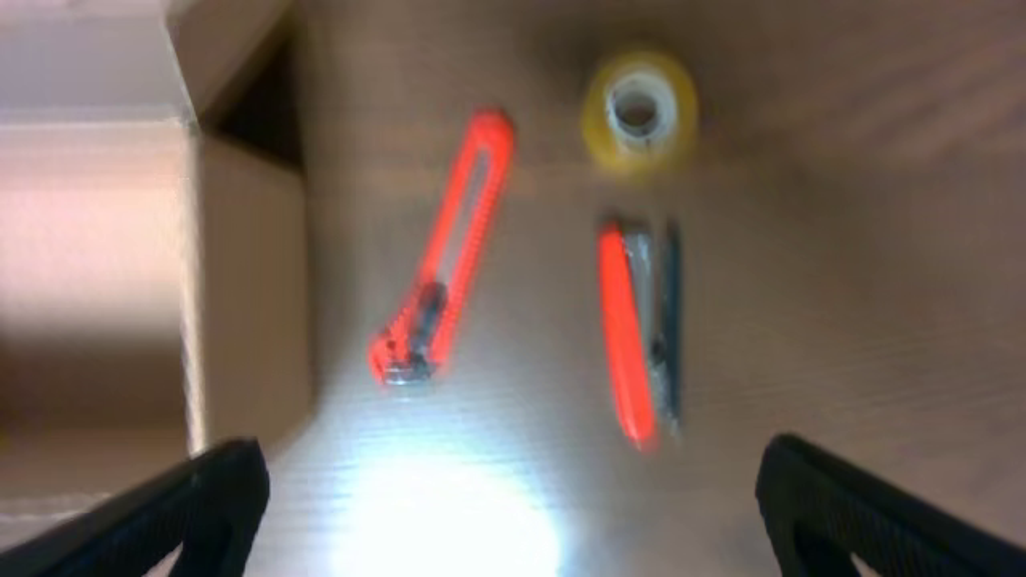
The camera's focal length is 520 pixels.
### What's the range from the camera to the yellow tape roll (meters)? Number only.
0.268

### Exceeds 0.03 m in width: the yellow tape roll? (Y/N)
Y

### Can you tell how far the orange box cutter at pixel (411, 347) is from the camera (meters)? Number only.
0.274

